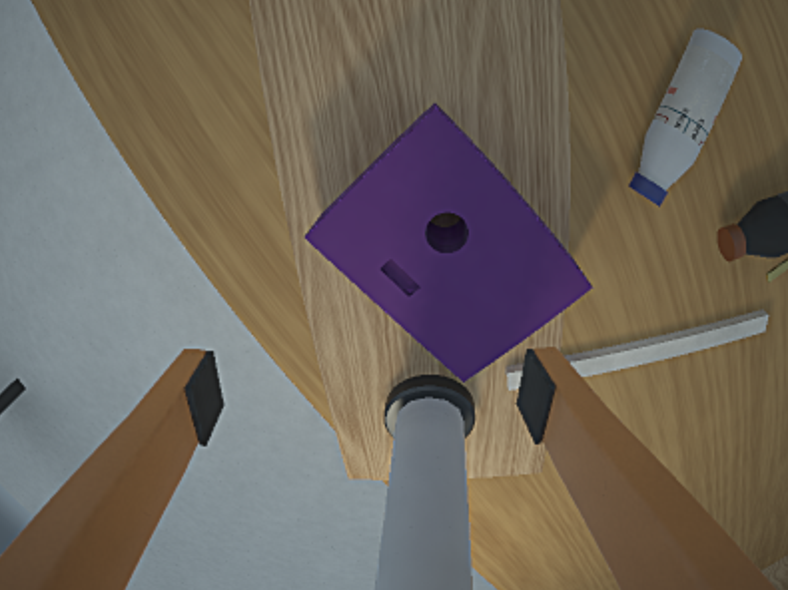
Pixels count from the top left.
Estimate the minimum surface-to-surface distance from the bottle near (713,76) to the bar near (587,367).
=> approximately 14.1 centimeters
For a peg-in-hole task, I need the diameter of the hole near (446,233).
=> approximately 2.9 centimeters
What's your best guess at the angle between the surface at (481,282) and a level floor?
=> approximately 0 degrees
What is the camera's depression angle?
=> approximately 62 degrees
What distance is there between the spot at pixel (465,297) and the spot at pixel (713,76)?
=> approximately 24.7 centimeters
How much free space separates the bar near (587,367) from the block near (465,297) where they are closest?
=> approximately 4.7 centimeters
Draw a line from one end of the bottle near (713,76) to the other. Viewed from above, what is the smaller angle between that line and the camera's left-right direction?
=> approximately 66 degrees
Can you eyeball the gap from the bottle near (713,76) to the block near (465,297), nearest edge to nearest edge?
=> approximately 7.0 centimeters
